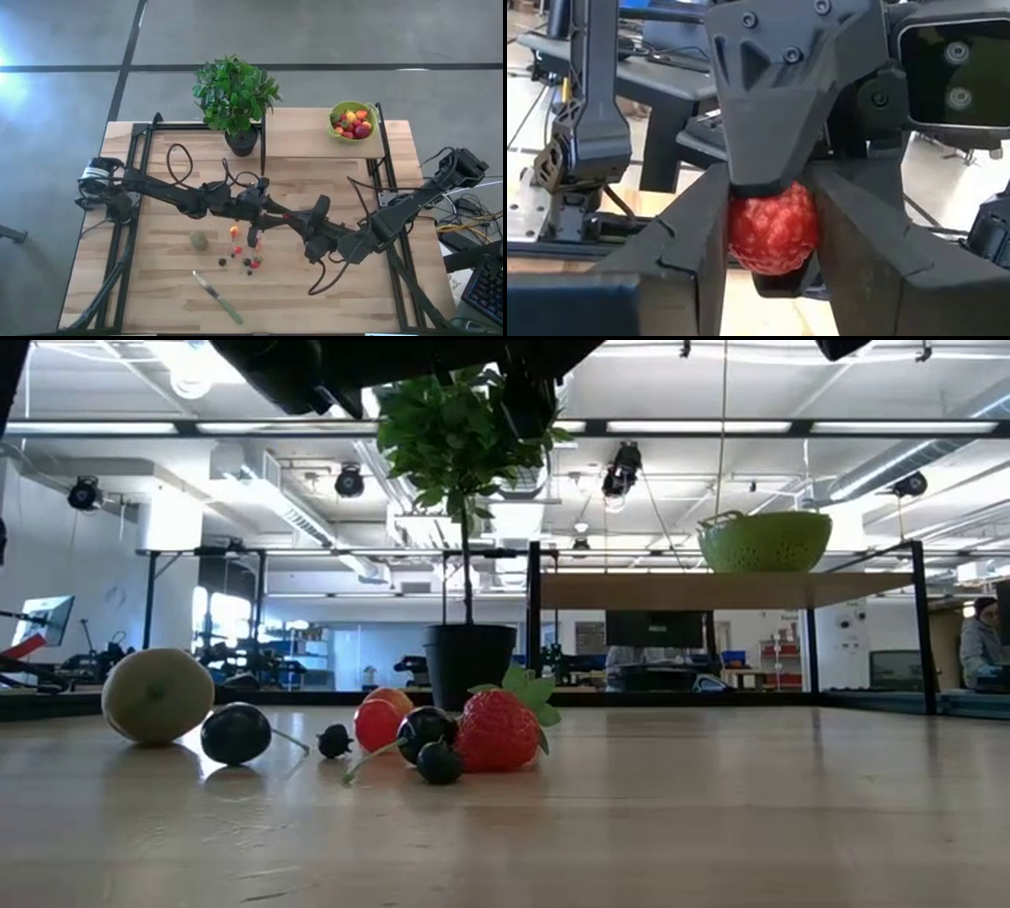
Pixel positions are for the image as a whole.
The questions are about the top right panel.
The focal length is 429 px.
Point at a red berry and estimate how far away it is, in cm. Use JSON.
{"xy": [771, 228], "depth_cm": 9.3}
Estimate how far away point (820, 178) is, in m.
0.098
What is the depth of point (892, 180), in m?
0.156
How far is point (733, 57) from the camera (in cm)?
13.8
